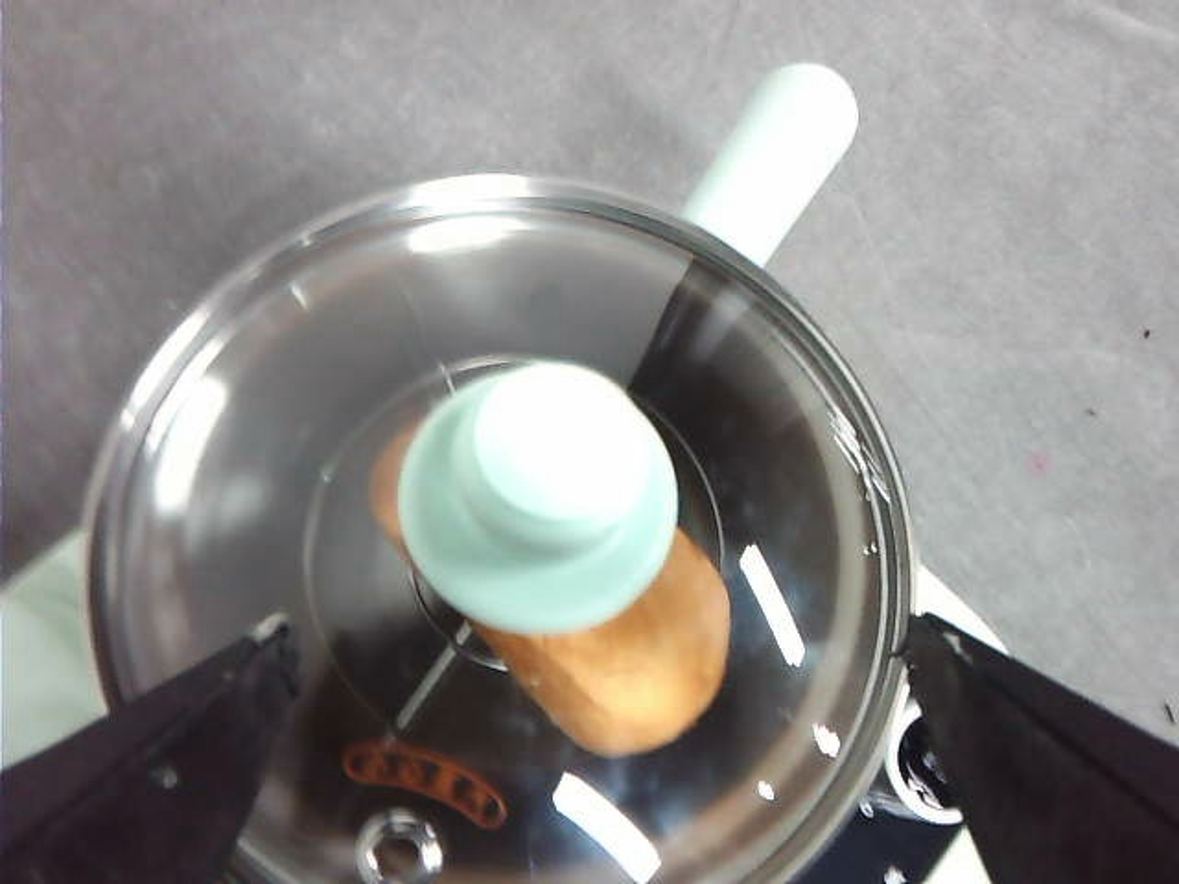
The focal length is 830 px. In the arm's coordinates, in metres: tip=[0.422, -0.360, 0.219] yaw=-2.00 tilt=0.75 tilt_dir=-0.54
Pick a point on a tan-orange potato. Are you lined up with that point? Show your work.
Tan-orange potato: pixel (627, 645)
Where the gripper would land, going straight down: (586, 679)
Error right in the picture: about 0.009 m
Error up in the picture: about 0.007 m
Picture right, in the arm's axes = (cos(yaw), sin(yaw)) = (cos(-2.00), sin(-2.00)) = (-0.416, -0.909)
Picture up, in the arm's axes = (-sin(yaw), cos(yaw)) = (0.909, -0.416)
Move = error right * picture right + error up * picture up = 0.009 * (-0.416, -0.909) + 0.007 * (0.909, -0.416) = (0.003, -0.011) m
Goal = tip + move = (0.422, -0.360) + (0.003, -0.011) = (0.425, -0.371) m
Length of the move = sqrt(0.003^2 + (-0.011)^2) = 0.011 m
Lined up (within 0.02 m)? 0.011 < 0.02, so yes
